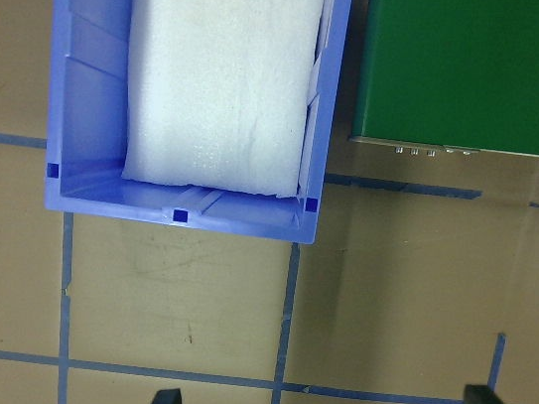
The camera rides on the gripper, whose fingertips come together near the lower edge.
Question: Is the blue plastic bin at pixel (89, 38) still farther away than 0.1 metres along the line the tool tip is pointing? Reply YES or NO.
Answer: YES

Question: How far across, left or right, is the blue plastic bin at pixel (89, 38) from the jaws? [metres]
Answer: 0.158 metres to the left

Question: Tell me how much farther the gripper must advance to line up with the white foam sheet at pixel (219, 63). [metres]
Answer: approx. 0.278 metres

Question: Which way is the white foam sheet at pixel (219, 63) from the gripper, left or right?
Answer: left

